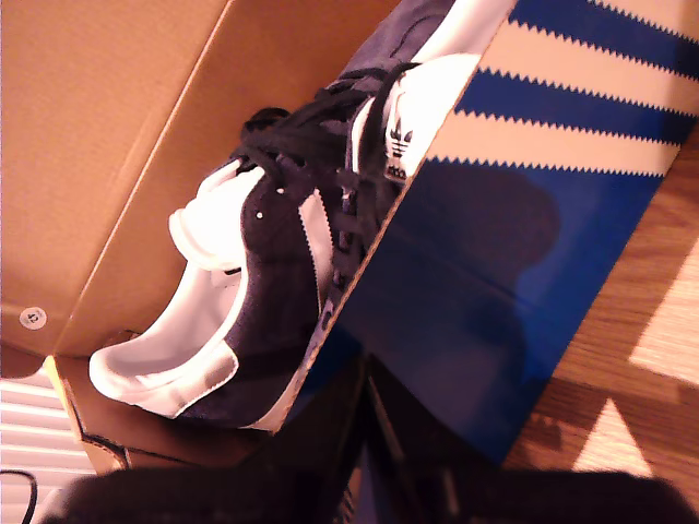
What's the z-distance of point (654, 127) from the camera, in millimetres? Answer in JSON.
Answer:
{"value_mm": 164}
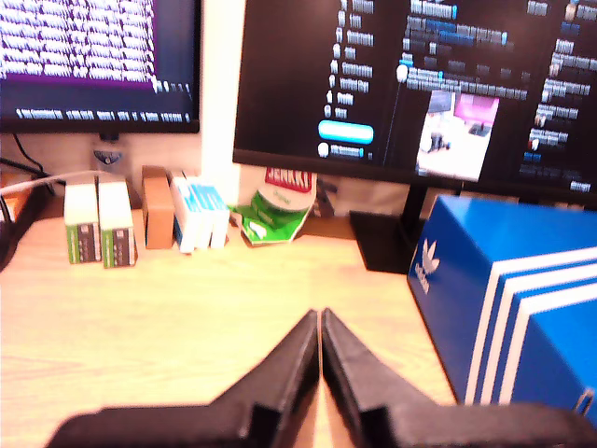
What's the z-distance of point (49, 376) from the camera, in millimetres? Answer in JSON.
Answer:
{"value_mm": 317}
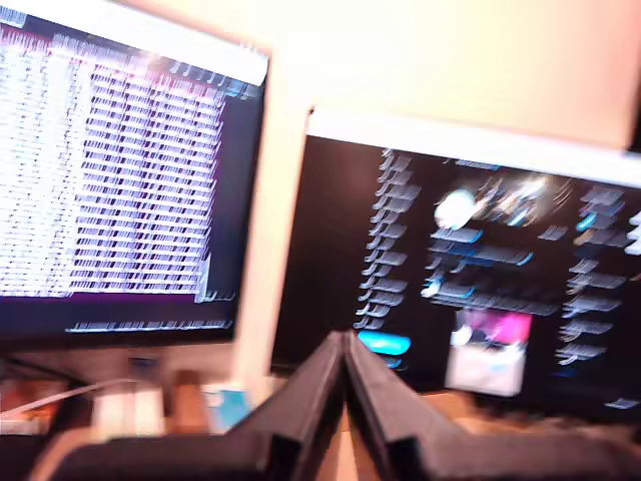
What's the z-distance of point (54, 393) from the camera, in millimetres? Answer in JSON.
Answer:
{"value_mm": 543}
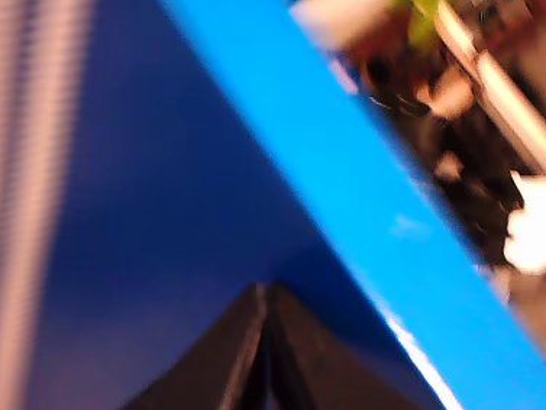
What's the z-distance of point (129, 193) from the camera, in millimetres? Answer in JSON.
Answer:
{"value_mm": 151}
